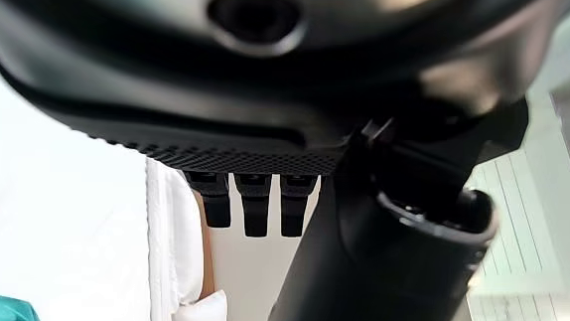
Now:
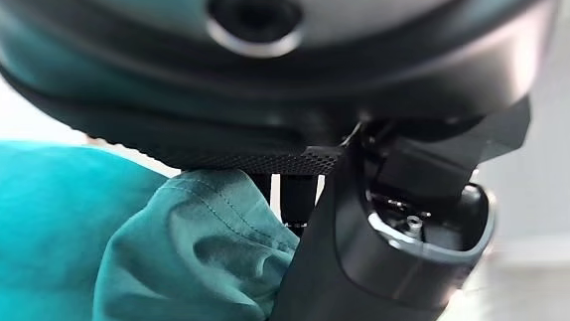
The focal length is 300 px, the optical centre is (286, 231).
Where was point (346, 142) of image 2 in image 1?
on the gripper
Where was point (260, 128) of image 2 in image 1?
on the gripper
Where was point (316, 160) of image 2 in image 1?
on the gripper
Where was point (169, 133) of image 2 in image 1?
on the gripper
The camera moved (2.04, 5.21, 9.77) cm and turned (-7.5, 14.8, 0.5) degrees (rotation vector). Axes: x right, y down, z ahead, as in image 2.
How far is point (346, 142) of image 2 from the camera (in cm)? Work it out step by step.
In image 1: it moves with the camera, so can't triangulate
Estimated depth ≈ 8.0 cm
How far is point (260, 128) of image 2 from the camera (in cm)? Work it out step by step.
In image 1: it moves with the camera, so can't triangulate
Estimated depth ≈ 6.8 cm
